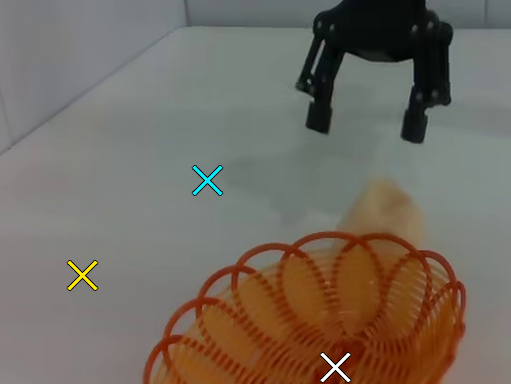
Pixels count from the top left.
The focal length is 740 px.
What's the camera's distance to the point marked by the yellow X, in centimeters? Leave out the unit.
49.3
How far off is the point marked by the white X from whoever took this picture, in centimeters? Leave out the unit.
37.7
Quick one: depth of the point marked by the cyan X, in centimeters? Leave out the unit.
59.9
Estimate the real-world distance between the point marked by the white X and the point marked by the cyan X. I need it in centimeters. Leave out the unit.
25.4
